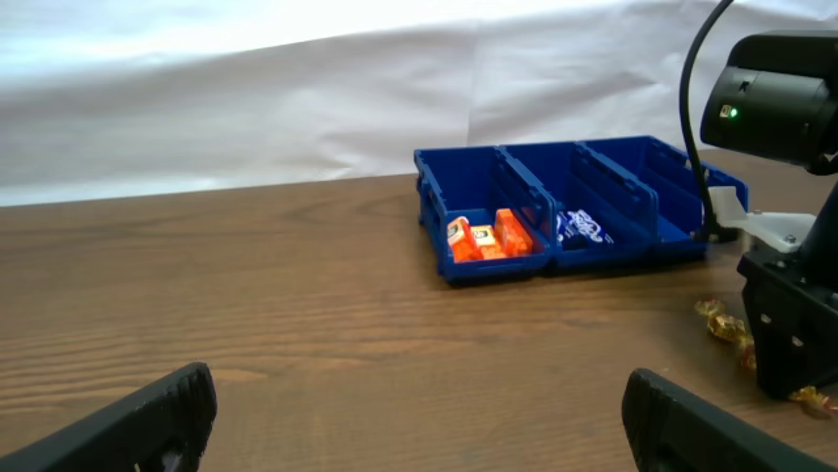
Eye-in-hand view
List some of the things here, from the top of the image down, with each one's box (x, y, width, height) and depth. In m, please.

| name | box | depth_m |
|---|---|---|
| blue plastic bin | [585, 136, 163, 124] | 0.491 |
| blue plastic bin | [499, 142, 158, 128] | 0.500 |
| blue plastic bin | [415, 147, 139, 135] | 0.507 |
| orange snack packet | [495, 208, 38, 49] | 0.406 |
| blue and white packet | [556, 210, 58, 40] | 0.426 |
| orange snack packet | [448, 216, 34, 46] | 0.418 |
| orange snack packet | [471, 226, 36, 34] | 0.429 |

